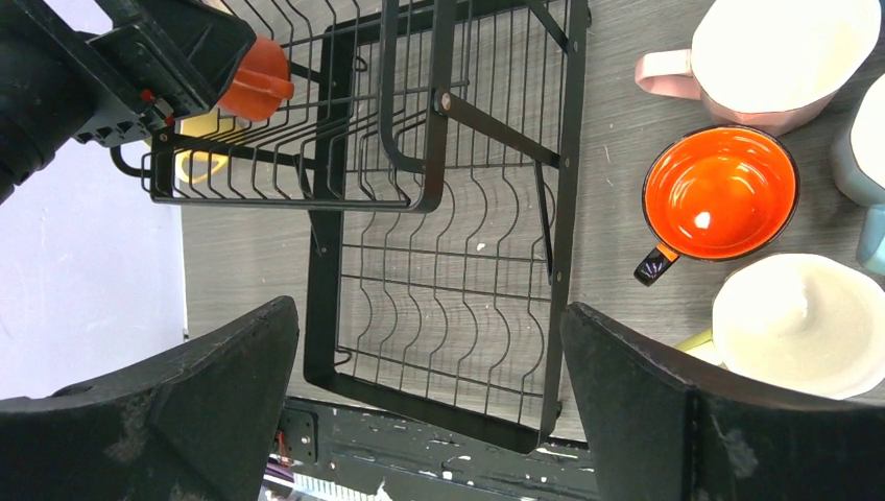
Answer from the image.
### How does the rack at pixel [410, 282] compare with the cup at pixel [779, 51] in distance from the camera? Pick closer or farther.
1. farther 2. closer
1

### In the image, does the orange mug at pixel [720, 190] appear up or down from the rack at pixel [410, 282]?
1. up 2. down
1

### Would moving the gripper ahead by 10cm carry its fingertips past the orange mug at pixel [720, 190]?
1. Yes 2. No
2

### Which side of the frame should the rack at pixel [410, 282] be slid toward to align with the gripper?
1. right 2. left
1

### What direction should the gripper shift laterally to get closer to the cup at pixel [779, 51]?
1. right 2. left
1

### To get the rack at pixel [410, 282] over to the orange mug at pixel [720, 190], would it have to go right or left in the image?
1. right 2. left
1

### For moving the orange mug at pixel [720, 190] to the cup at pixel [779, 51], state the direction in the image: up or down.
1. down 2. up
2

